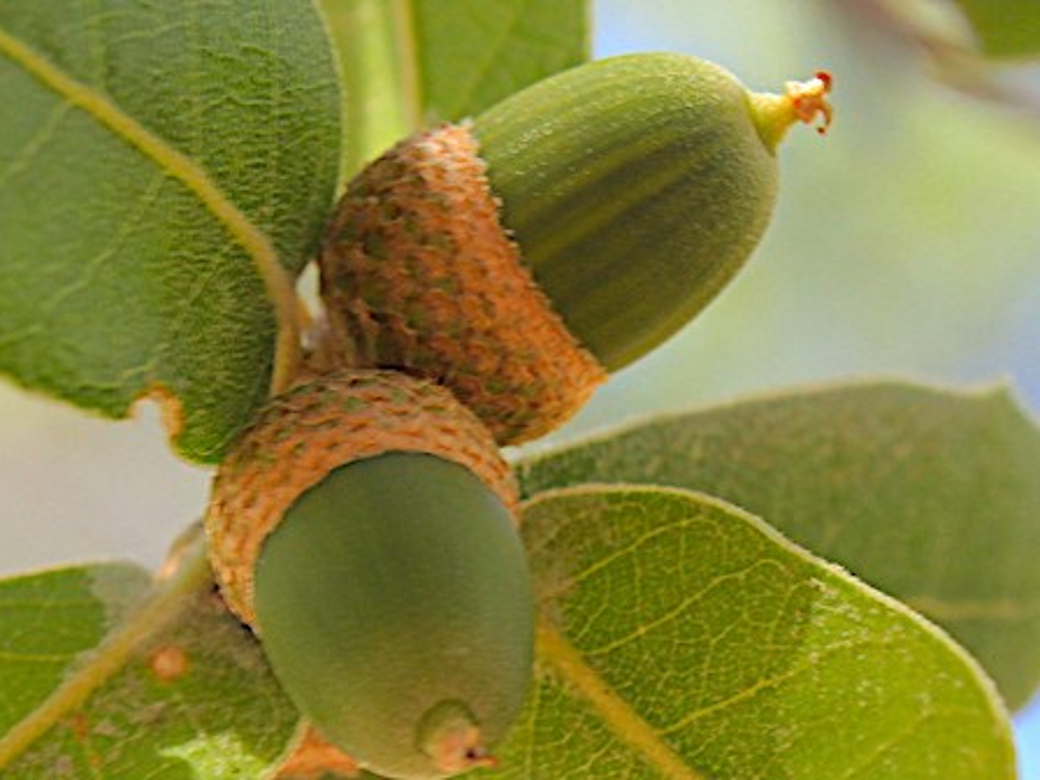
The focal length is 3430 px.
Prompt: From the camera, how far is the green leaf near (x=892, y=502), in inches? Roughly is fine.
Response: 7

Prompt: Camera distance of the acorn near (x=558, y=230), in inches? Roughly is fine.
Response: 5

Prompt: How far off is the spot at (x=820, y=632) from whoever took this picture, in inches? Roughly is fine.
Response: 5

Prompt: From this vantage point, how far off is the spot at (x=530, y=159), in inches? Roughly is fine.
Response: 5

